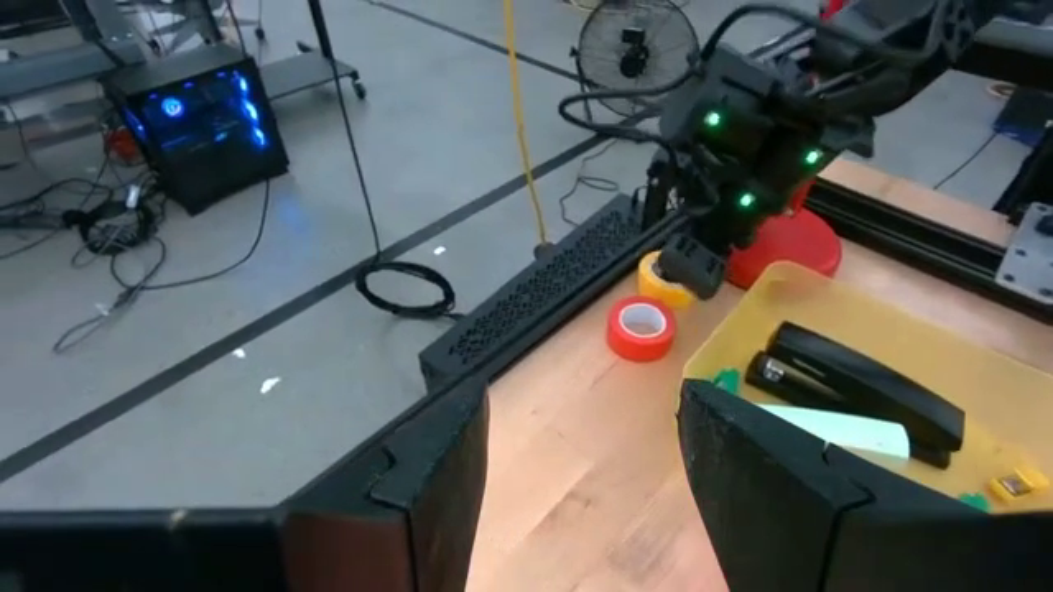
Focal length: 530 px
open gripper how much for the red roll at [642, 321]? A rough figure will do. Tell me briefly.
Roughly 0.06 m.
